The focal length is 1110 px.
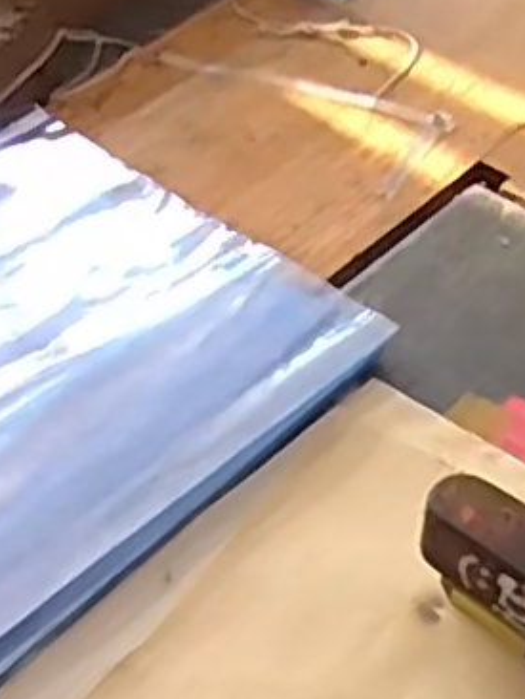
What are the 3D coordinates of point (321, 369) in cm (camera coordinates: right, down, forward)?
(2.5, 0.9, 47.2)

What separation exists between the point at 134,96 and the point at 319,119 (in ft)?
0.352

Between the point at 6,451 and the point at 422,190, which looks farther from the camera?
the point at 422,190

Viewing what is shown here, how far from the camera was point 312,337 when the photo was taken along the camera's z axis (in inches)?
19.12

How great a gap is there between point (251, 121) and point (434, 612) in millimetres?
328

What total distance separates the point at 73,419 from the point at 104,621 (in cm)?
9.5

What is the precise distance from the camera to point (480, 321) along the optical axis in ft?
1.644

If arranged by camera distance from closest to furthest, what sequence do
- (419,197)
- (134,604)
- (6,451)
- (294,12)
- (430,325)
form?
(134,604) < (6,451) < (430,325) < (419,197) < (294,12)

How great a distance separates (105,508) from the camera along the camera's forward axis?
1.378 feet

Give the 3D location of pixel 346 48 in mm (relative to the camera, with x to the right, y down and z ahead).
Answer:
(50, -177, 683)

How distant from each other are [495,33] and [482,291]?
0.244 metres

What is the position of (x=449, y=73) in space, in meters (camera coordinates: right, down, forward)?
(0.107, -0.156, 0.658)

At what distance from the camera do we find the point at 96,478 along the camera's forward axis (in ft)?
1.415

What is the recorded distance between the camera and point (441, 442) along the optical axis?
1.497 feet

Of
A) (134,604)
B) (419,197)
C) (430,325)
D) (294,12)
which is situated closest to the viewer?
(134,604)

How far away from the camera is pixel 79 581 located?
1.319ft

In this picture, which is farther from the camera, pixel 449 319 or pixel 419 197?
pixel 419 197

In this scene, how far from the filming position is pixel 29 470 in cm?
44.1

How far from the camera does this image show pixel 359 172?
0.595m

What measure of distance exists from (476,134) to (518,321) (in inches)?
6.03

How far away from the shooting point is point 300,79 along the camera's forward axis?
66.0cm

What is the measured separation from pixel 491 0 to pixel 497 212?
0.719 ft

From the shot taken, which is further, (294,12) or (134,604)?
(294,12)
